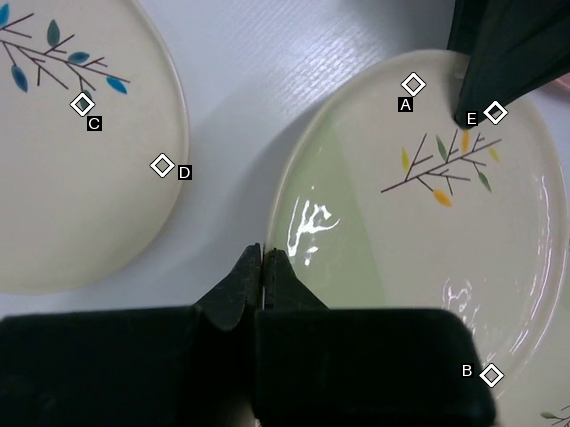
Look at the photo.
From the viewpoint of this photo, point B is 8.6 inches away.
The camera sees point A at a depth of 7.1 inches.
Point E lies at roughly 7.2 inches from the camera.
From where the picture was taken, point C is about 8.0 inches away.
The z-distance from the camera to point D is 8.4 inches.
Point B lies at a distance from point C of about 11.8 inches.
